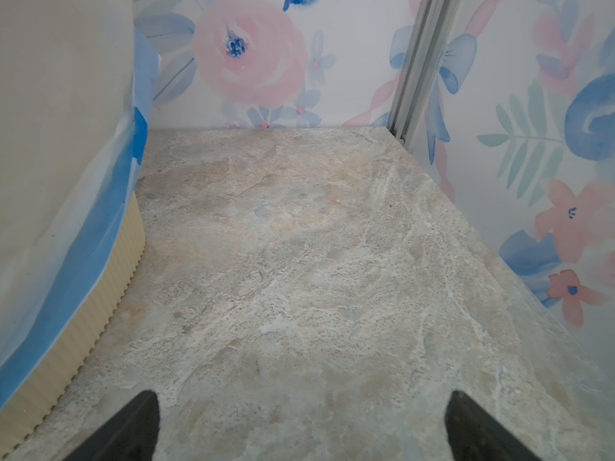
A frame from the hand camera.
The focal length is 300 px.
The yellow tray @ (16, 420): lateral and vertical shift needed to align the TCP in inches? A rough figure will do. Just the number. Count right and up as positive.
(-5, -2)

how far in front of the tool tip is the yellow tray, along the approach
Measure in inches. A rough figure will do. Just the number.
1

